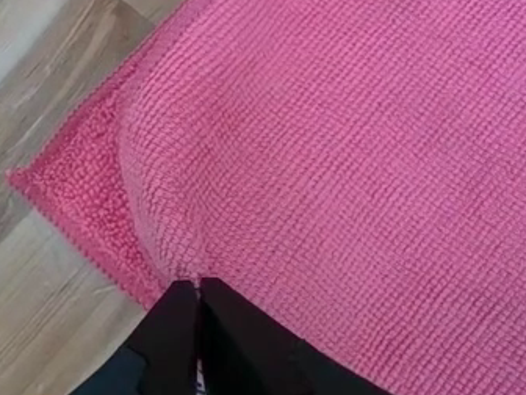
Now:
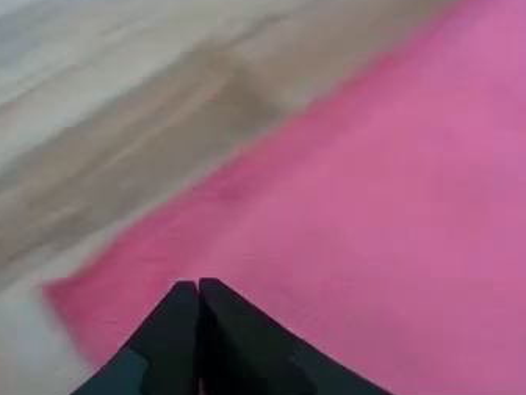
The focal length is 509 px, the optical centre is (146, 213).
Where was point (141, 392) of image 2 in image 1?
on the gripper
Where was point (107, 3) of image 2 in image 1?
out of view
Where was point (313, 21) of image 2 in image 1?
out of view
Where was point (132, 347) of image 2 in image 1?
on the gripper
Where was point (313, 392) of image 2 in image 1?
on the gripper
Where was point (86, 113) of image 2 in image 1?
out of view
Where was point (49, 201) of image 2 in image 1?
out of view
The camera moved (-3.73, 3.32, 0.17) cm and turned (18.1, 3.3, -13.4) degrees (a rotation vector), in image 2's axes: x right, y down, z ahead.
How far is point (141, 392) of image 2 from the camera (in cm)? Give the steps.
Same point in image 1: it moves with the camera, so can't triangulate
Depth by eye ≈ 6.0 cm
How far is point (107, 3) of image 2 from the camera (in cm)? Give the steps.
Same point in image 1: out of view, so can't triangulate
Depth by eye ≈ 18.0 cm
